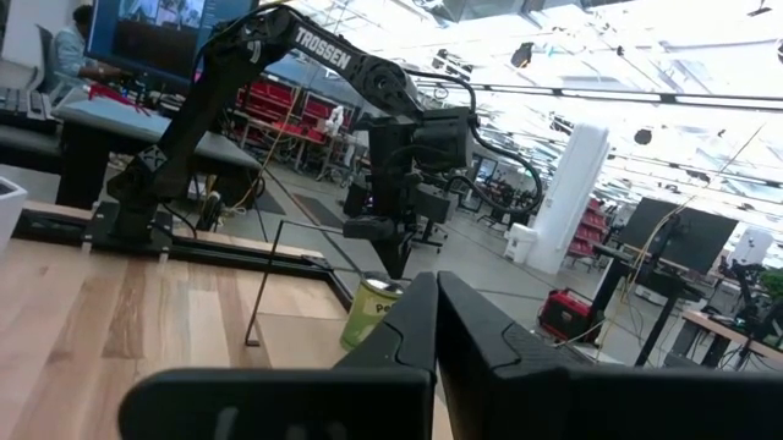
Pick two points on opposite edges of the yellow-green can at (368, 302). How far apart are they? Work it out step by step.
True size ≈ 10.6 cm
Endpoints: (340, 340), (387, 278)
Apparent size = √((387 − 340)² + (340 − 278)²) = 78 px
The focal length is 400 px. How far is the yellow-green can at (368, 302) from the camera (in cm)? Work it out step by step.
Distance = focal length × true size / apparent size = 400 × 10.6 / 78 = 54.4 cm
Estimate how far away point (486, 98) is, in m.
5.450
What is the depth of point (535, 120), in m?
5.272
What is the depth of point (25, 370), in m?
0.373
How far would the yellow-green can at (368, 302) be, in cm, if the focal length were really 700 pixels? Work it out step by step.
Distance = focal length × true size / apparent size = 700 × 10.6 / 78 = 95.1 cm
